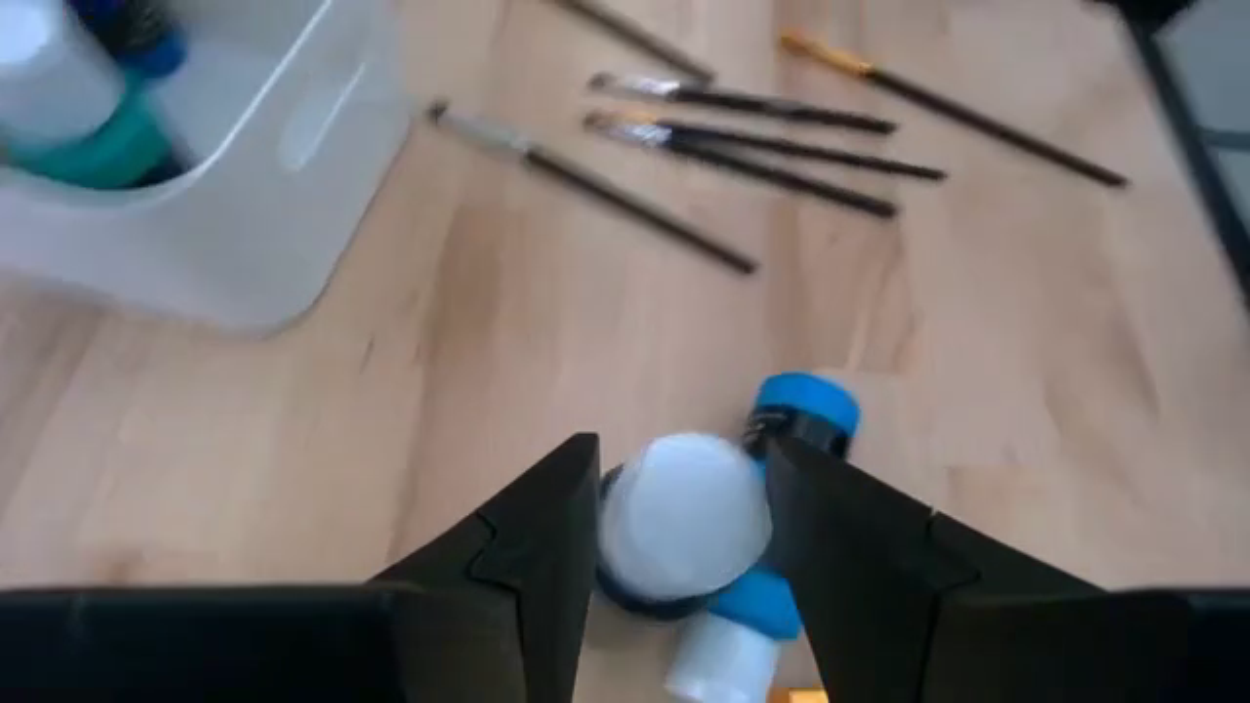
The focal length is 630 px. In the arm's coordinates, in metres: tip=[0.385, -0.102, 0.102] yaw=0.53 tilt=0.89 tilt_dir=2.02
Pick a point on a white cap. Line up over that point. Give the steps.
White cap: pixel (723, 672)
Spot straight below the gripper: (688, 467)
Error right in the picture ~ 0.022 m
Error up in the picture ~ -0.027 m
Picture right, in the arm's axes = (cos(yaw), sin(yaw)) = (cos(0.53), sin(0.53)) = (0.863, 0.506)
Picture up, in the arm's axes = (-sin(yaw), cos(yaw)) = (-0.506, 0.863)
Move = error right * picture right + error up * picture up = 0.022 * (0.863, 0.506) + (-0.027) * (-0.506, 0.863) = (0.033, -0.012) m
New position = tip + move = (0.385, -0.102) + (0.033, -0.012) = (0.418, -0.114) m
Distance to move = sqrt(0.033**2 + (-0.012)**2) = 0.035 m
Lined up already (within 0.02 m)? 0.035 >= 0.02, so no
